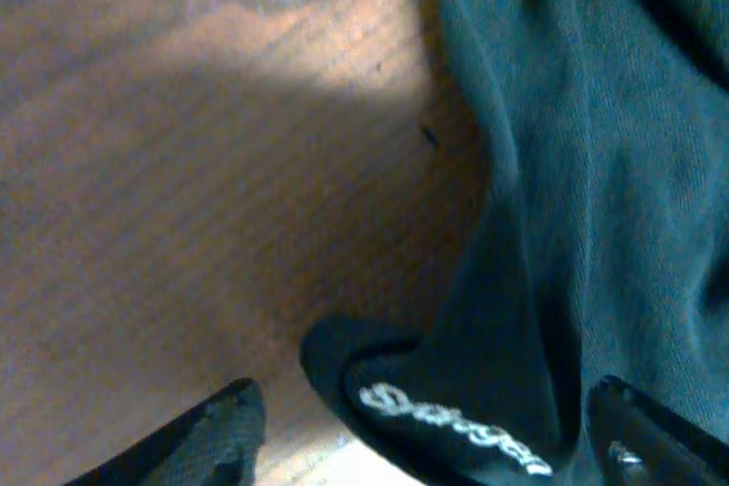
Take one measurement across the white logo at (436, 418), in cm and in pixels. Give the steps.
Real size ≈ 4.3 cm
Edge pixels: (362, 388), (546, 463)
Apparent size = √((546 - 362)² + (463 - 388)²) = 199 px
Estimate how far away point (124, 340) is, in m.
0.10
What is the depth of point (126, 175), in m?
0.09
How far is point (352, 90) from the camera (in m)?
0.10
